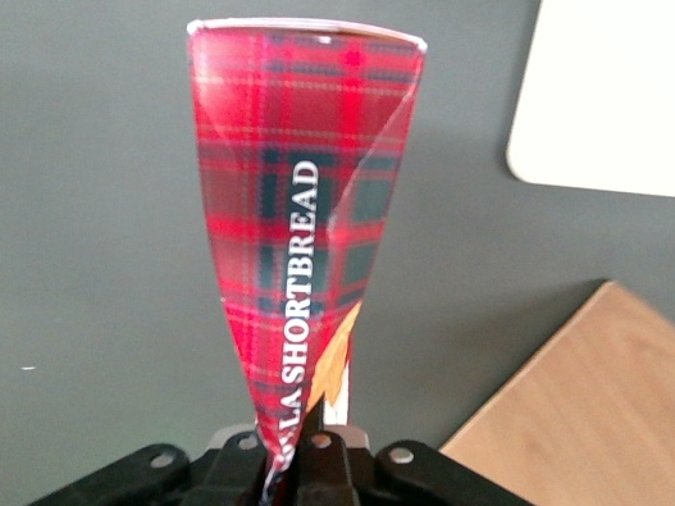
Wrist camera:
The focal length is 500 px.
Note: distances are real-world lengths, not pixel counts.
Prompt: What's the straight distance from the spot at x=40, y=65 over to the spot at x=131, y=405?
Response: 43.1 cm

Prompt: Can the camera see the tartan box right now? Return a boolean.
Response: true

Prompt: Not the pixel distance, the real one: how far is the spot at x=565, y=126 from the spot at x=536, y=498?
Response: 37.9 cm

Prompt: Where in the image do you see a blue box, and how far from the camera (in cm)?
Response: This image doesn't seem to have a blue box in it.

